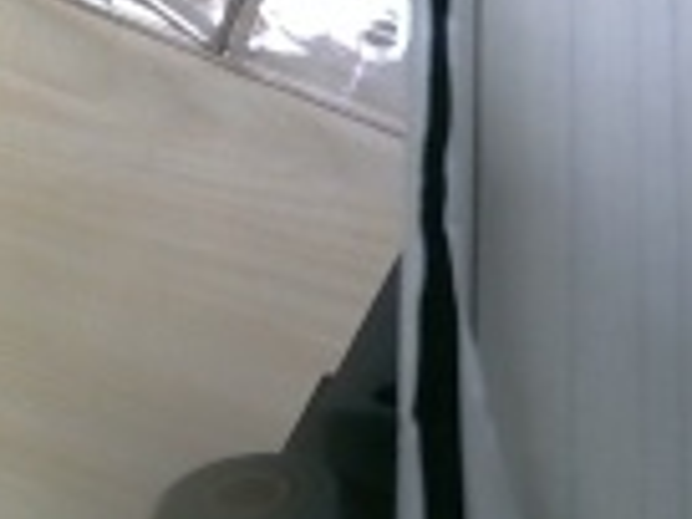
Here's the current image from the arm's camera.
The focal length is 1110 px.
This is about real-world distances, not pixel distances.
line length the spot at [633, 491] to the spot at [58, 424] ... 28.0 cm
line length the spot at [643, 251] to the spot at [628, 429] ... 1.1 cm
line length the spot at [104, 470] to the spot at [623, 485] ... 27.4 cm
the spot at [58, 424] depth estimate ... 32.9 cm
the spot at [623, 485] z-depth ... 6.7 cm
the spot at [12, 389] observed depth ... 33.4 cm
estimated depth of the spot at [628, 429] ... 6.7 cm
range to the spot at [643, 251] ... 6.8 cm
